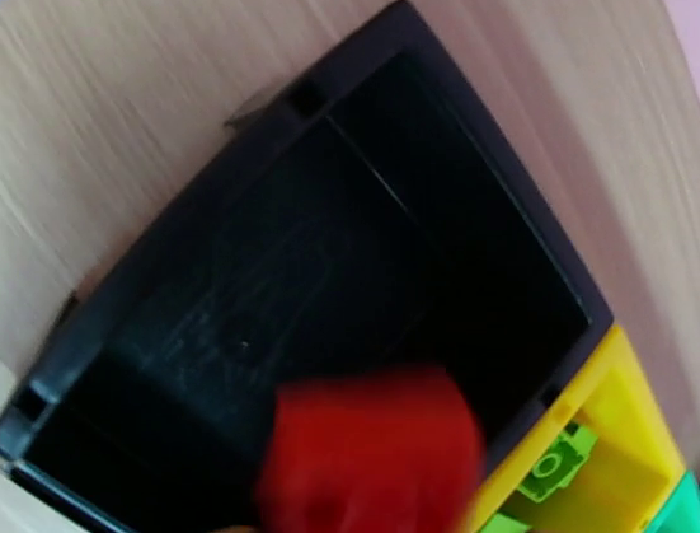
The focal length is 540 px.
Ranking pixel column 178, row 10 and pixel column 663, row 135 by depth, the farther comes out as pixel column 663, row 135.
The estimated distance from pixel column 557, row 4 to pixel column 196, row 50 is 17 cm.
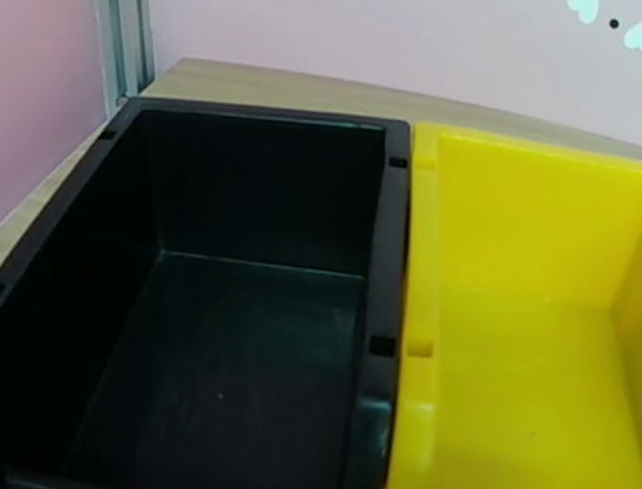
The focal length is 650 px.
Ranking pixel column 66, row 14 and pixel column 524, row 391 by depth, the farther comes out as pixel column 66, row 14.
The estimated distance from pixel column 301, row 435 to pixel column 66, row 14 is 35 cm.
